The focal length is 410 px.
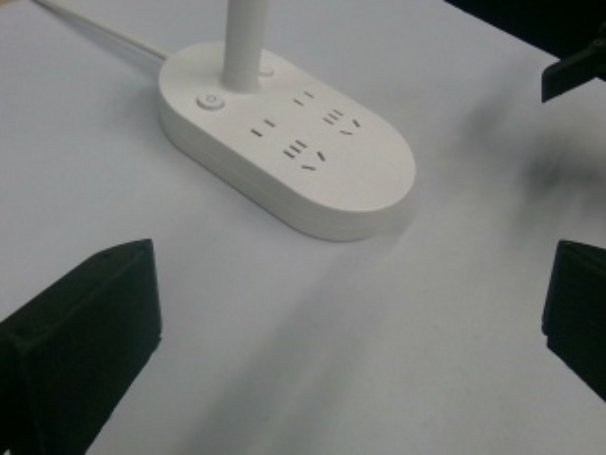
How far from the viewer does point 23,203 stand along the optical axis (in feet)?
0.725

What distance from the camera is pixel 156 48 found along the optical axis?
29.5 cm

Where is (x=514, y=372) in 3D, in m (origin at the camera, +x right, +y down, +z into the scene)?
(0.116, 0.080, 0.222)

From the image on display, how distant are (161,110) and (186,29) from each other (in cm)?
13.1

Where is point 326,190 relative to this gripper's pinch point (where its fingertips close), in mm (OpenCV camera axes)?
(1, -28, 115)

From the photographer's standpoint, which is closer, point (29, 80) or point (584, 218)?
point (29, 80)

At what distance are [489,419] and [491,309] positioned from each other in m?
0.065

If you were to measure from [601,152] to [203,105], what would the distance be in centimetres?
35.7

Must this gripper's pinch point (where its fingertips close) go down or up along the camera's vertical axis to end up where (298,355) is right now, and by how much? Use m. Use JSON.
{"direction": "down", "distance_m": 0.056}

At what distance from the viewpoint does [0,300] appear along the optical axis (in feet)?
0.625

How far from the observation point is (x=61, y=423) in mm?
62

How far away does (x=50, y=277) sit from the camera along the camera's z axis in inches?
7.92

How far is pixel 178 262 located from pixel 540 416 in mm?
206

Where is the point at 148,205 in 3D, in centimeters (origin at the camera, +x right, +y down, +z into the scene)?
(-8.8, -1.2, 23.6)

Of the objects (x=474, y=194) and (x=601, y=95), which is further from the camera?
(x=601, y=95)

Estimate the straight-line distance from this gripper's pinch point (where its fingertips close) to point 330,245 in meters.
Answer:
0.133

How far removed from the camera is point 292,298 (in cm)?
22.1

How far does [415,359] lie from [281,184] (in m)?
0.118

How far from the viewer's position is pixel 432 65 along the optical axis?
39.9 centimetres

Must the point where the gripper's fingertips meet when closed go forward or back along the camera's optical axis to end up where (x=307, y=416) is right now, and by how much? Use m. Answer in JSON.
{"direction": "forward", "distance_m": 0.075}

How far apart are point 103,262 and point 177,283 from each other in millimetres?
140

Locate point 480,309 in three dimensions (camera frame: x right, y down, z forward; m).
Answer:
(0.105, 0.049, 0.241)

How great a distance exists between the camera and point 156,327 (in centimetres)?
8.7

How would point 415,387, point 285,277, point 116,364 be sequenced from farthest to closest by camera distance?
point 285,277, point 415,387, point 116,364

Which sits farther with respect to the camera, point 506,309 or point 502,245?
point 502,245

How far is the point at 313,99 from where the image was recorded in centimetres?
27.6

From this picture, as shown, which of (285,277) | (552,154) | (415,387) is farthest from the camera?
(552,154)
